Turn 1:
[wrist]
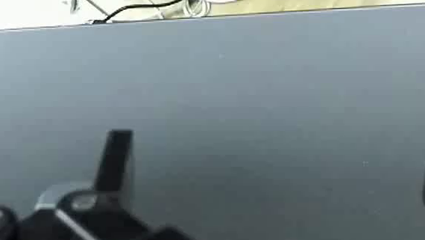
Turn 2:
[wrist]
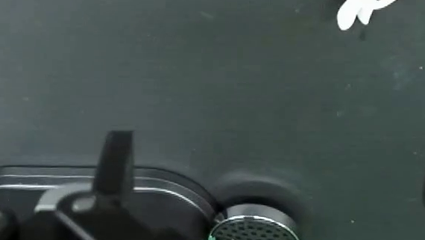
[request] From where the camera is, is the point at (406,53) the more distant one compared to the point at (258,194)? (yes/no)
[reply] No.
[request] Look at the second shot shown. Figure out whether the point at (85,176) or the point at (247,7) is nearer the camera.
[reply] Should be the point at (247,7).
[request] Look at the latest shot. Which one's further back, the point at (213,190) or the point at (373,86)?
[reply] That would be the point at (213,190).
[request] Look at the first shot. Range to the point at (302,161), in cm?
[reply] Close to 45.8 cm.
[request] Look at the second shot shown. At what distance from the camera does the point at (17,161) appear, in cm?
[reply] Roughly 56.5 cm.
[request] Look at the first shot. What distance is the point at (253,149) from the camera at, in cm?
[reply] 45.7 cm from the camera.
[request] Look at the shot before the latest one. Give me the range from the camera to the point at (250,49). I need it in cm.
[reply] It's roughly 44.3 cm from the lens.
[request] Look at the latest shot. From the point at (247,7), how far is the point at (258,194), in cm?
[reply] Roughly 20.9 cm in a straight line.
